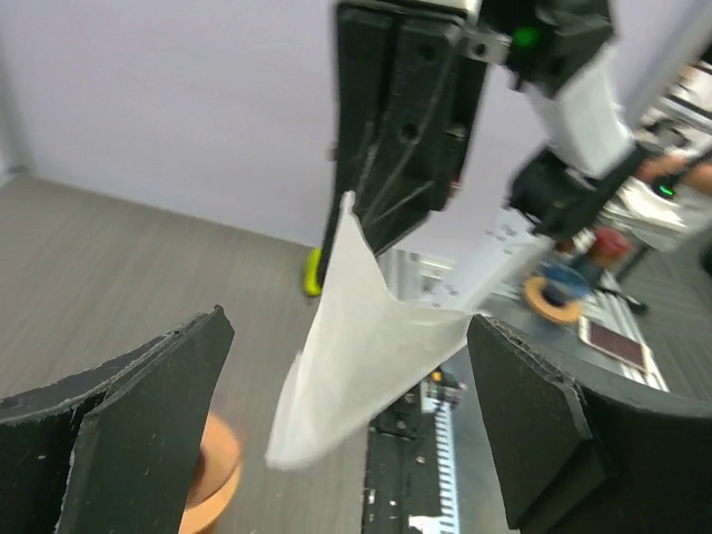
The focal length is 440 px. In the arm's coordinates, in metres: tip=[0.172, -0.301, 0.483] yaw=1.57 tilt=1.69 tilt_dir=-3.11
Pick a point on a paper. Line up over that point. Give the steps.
Paper: pixel (372, 345)
Where the gripper would land: (325, 388)
Offset right in the image ~ 0.017 m
Offset up in the image ~ 0.013 m
Image right, in the arm's axes = (cos(yaw), sin(yaw)) = (cos(1.57), sin(1.57)) = (0.001, 1.000)
Image up, in the arm's axes = (-sin(yaw), cos(yaw)) = (-1.000, 0.001)
Move = offset right * image right + offset up * image up = 0.017 * (0.001, 1.000) + 0.013 * (-1.000, 0.001) = (-0.013, 0.017) m
Goal = tip + move = (0.172, -0.301) + (-0.013, 0.017) = (0.159, -0.284) m
Distance to move = sqrt((-0.013)**2 + 0.017**2) = 0.021 m
Lined up before moving (within 0.02 m)? 0.021 >= 0.02, so no
